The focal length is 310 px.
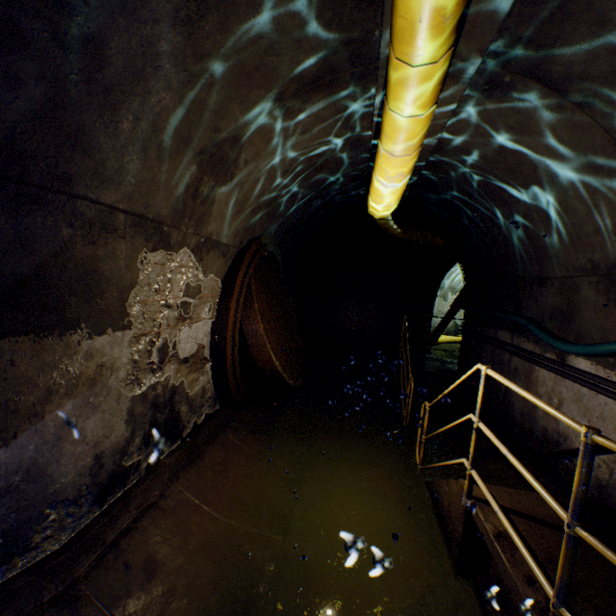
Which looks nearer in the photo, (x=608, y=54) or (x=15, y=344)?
(x=15, y=344)

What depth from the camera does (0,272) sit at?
1.75 metres

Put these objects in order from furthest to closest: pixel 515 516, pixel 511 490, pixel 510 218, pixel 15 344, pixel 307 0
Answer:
1. pixel 510 218
2. pixel 511 490
3. pixel 515 516
4. pixel 307 0
5. pixel 15 344

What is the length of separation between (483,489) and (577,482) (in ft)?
3.82

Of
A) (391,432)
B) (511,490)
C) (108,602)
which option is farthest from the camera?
(391,432)

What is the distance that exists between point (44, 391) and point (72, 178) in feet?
4.57

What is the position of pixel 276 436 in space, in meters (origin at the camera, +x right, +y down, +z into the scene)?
(-0.53, 2.18, 5.23)

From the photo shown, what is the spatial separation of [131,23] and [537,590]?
4218 mm

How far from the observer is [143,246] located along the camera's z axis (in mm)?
2654

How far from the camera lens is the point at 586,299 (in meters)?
3.51

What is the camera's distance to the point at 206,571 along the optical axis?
2758 mm

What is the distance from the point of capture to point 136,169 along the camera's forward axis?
227 cm

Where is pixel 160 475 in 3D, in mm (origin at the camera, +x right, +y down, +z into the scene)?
(-1568, 1783, 3270)

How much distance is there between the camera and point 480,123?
11.1 feet

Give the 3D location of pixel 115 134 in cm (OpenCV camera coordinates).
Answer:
(-124, -112, 199)

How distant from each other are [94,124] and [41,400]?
1799mm

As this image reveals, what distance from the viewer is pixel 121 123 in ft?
6.50

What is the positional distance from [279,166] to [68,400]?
335cm

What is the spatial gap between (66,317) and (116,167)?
1.07m

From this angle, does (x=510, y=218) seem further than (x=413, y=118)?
Yes

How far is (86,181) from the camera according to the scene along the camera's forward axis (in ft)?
6.49

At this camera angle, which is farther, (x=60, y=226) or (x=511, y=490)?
(x=511, y=490)

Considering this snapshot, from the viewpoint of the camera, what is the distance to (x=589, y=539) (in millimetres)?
1531
